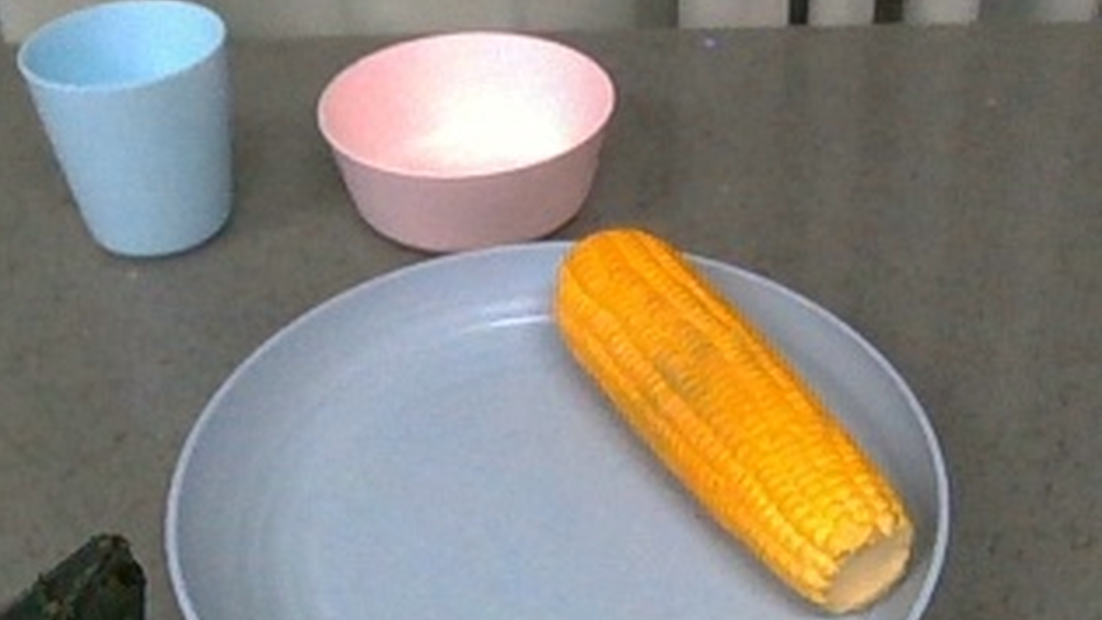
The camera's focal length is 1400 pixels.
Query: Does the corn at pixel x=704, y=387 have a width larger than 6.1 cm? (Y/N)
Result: N.
